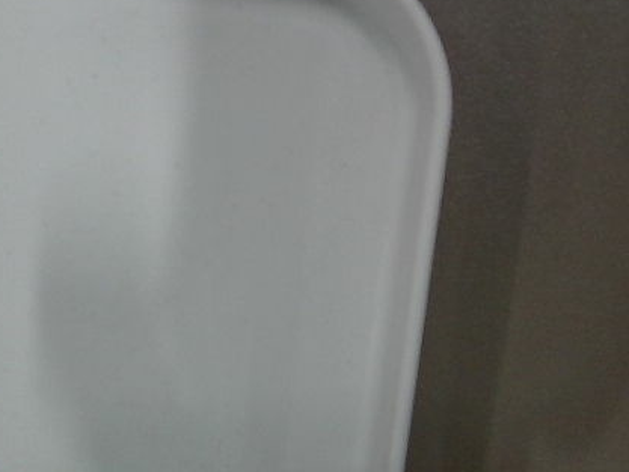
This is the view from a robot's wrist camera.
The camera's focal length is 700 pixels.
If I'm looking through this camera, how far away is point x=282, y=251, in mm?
Somewhere near 151 mm.
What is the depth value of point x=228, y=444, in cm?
It's roughly 15.6 cm from the lens.
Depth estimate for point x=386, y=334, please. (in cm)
I'd estimate 15.2 cm.
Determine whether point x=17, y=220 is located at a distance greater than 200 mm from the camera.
No
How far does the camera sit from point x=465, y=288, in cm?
Looks like 15.2 cm.
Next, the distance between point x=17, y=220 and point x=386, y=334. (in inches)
3.3 in or so.
